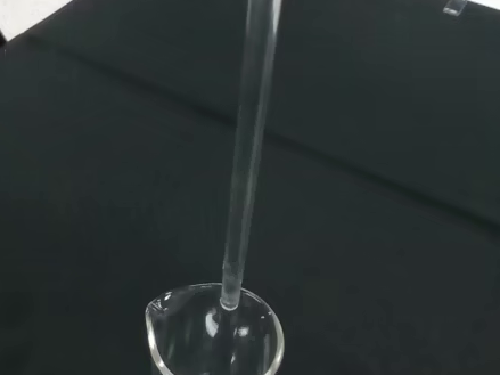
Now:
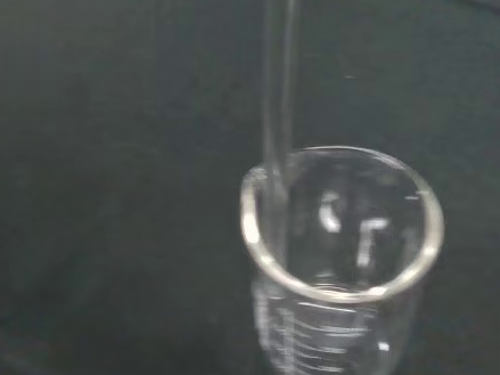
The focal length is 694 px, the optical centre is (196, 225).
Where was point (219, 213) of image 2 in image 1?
[121, 322]
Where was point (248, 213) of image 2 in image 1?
[151, 330]
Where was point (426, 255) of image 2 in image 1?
[276, 362]
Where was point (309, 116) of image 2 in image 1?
[195, 243]
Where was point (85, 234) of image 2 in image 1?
[8, 337]
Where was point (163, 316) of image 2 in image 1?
out of view
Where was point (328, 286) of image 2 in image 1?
out of view
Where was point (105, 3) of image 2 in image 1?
[26, 136]
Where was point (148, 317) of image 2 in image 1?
out of view
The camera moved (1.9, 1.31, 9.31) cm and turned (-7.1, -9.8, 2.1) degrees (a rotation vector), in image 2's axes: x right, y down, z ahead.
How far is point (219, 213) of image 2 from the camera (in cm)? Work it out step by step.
In image 1: (121, 322)
Lens distortion: small
With the camera's turn undone = (121, 322) rotated by (7.1, 9.8, -2.1) degrees = (242, 235)
Shift in x = 242 - 219 = 23 px
Pixels from centre = 242 - 196 = 46 px
Depth = (focal length * move right - pixels from centre * move ahead) / shift = (694 * 1.9 - 46 * 9.31) / 23 = (1318.6 - 428.26) / 23 = 890.34 / 23 = 38.7 cm
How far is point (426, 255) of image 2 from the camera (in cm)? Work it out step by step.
In image 1: (276, 362)
Lens distortion: small
With the camera's turn undone = (276, 362) rotated by (7.1, 9.8, -2.1) degrees = (401, 272)
Shift in x = 401 - 426 = -25 px
Pixels from centre = 401 - 196 = 205 px
Depth = (focal length * move right - pixels from centre * move ahead) / shift = (694 * 1.9 - 205 * 9.31) / (-25) = (1318.6 - 1908.55) / (-25) = -589.95 / (-25) = 23.6 cm
